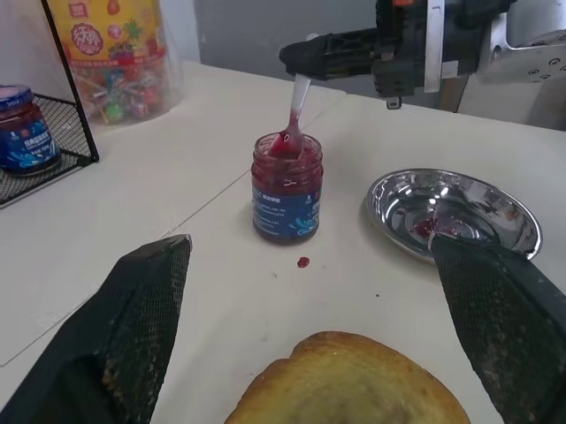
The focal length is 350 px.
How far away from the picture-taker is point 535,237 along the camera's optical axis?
27.8cm

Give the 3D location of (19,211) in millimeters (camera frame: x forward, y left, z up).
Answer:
(330, 251, 5)

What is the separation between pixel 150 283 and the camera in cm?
7.2

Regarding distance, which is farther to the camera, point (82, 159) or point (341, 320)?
point (82, 159)

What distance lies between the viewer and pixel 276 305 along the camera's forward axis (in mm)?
249

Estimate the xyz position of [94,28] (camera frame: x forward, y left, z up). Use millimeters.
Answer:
(438, 240, 240)

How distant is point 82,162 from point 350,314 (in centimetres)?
34.5

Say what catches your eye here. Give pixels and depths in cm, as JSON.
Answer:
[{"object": "red drop", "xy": [302, 262], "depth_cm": 28.4}, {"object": "spoon", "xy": [299, 98], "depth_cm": 28.0}]

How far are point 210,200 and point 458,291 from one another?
11.51 inches

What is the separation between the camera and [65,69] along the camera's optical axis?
0.360 meters

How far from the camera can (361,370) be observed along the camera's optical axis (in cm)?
18.9

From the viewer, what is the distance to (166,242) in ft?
0.298

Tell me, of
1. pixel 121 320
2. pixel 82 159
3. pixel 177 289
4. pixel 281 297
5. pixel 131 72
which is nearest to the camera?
pixel 121 320

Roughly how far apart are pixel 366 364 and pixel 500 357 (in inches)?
5.25

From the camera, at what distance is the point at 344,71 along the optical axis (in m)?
0.271

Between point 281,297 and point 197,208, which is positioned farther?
point 197,208

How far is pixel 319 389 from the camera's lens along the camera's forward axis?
0.181 metres

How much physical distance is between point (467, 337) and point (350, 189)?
0.295 metres
